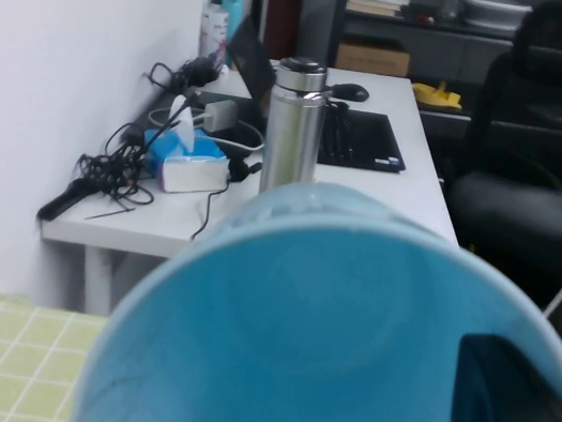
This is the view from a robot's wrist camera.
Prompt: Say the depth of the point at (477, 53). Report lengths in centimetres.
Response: Maybe 239.8 cm.

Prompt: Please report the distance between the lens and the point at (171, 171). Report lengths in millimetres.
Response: About 846 mm.

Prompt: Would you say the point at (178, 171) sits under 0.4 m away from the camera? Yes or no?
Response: no

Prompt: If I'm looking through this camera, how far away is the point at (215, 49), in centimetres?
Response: Close to 127.4 cm.

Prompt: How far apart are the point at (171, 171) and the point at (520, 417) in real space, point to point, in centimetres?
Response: It comes to 78.5 cm.

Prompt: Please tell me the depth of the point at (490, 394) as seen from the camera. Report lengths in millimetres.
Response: It's about 93 mm away.

